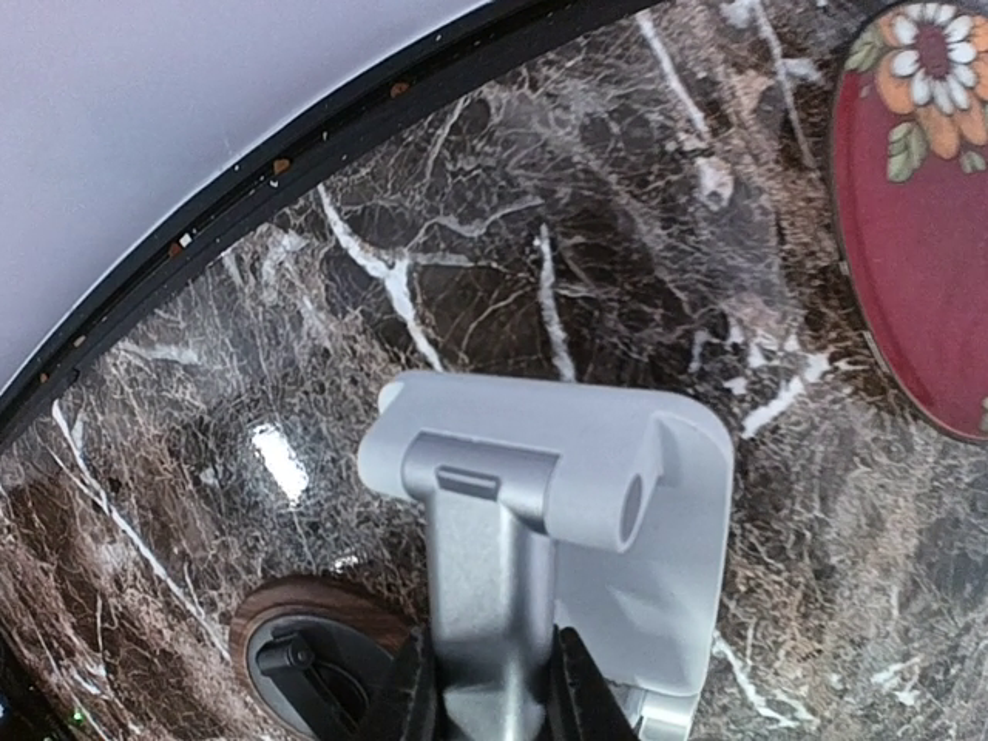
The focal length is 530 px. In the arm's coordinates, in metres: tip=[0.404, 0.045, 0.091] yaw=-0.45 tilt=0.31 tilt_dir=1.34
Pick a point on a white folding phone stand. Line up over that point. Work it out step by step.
White folding phone stand: pixel (578, 500)
Spot straight below the gripper: (493, 653)
Gap right in the image ≈ 0.012 m
Gap up in the image ≈ 0.039 m
Image right, in the arm's axes = (cos(yaw), sin(yaw)) = (cos(-0.45), sin(-0.45)) = (0.900, -0.435)
Image up, in the arm's axes = (-sin(yaw), cos(yaw)) = (0.435, 0.900)
Move = gap right * image right + gap up * image up = 0.012 * (0.900, -0.435) + 0.039 * (0.435, 0.900) = (0.028, 0.030) m
Goal = tip + move = (0.404, 0.045) + (0.028, 0.030) = (0.432, 0.075) m
Distance to move = sqrt(0.028^2 + 0.030^2) = 0.041 m
Lined up already (within 0.02 m)? 0.041 >= 0.02, so no
